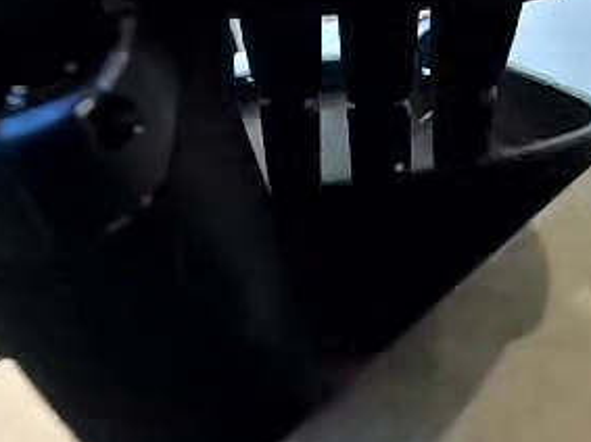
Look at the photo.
what is distance of the point at (468, 307) to the camera
Use centimetres. Reply in plain English. Estimated at 8.0 centimetres.
how far away is the point at (539, 297) from the camera in this shot
Use centimetres. Reply in plain English. Roughly 7.6 centimetres from the viewpoint.
Tell me how far into the scene the point at (67, 380) sits, measured from the camera. Use centimetres. Reply in plain English. The point at (67, 380) sits about 6.7 centimetres away.
How far does the point at (86, 324) lie from the point of view of this shot? Use centimetres. Reply in plain English. I'd say 6.3 centimetres.
